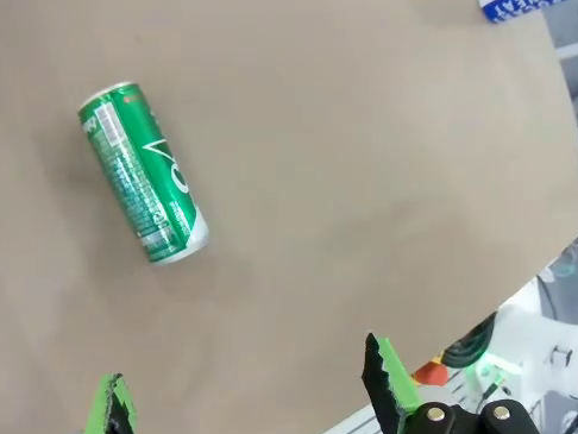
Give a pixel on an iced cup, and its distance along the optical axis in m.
I don't see the iced cup anywhere in the frame.
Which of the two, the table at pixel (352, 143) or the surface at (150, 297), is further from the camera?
The table at pixel (352, 143).
